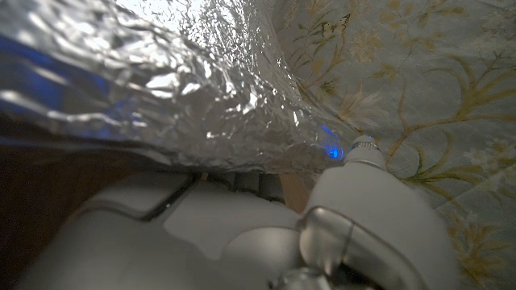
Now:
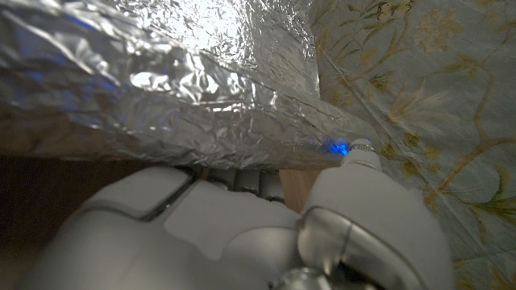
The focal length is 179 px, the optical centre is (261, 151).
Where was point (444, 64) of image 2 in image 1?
[374, 71]
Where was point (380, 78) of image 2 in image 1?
[329, 84]
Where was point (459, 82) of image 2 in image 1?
[385, 84]
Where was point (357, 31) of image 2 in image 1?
[307, 46]
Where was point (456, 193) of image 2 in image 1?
[393, 172]
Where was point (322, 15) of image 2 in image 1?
[278, 32]
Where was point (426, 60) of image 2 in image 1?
[360, 68]
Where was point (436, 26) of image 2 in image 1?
[365, 41]
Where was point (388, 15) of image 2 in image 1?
[329, 33]
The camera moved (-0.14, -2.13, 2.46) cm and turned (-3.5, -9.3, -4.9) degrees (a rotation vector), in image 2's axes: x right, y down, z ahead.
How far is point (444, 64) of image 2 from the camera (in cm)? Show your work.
Match in image 1: (374, 71)
Lens distortion: small, but non-square pixels can throw off triangulation
Depth ≈ 34.9 cm
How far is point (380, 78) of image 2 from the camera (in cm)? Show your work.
Match in image 1: (329, 84)
Lens distortion: small, but non-square pixels can throw off triangulation
Depth ≈ 43.3 cm
